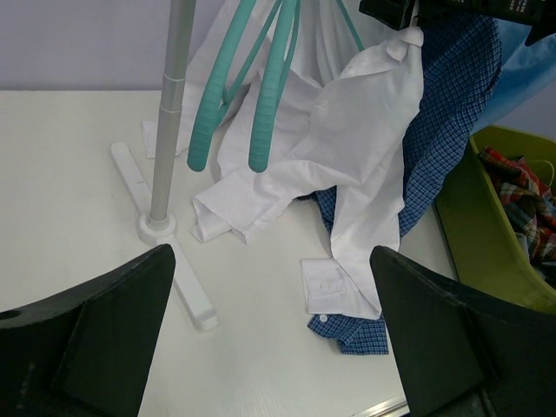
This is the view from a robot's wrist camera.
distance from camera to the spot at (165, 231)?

0.524 metres.

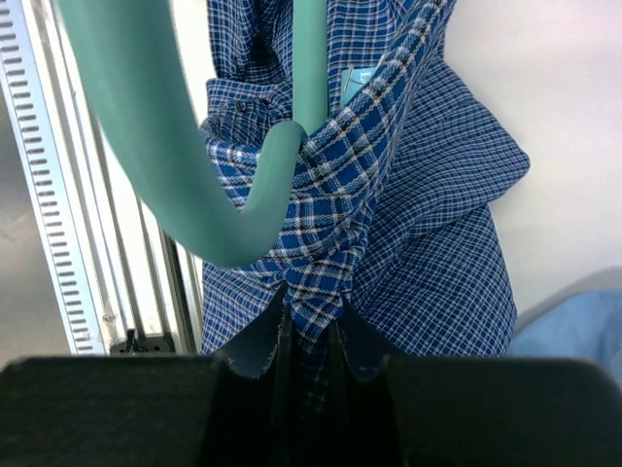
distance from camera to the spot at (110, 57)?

0.038 metres.

